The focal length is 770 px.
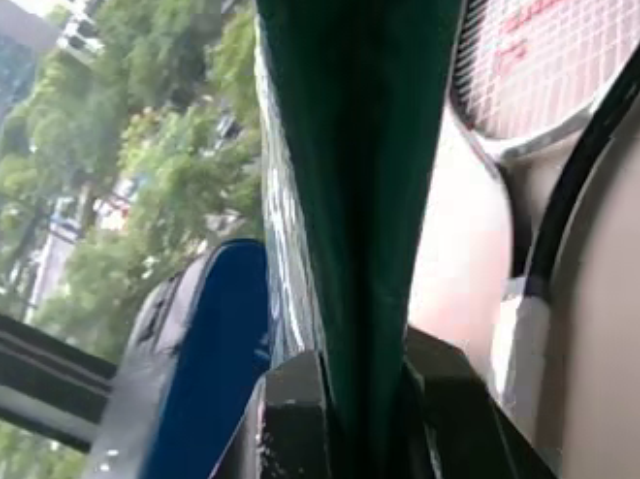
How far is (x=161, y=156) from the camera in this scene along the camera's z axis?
2.997ft

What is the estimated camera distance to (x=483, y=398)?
75 millimetres

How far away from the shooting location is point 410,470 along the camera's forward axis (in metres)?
0.068

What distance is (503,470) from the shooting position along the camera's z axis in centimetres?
6.7

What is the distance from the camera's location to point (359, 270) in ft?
0.220
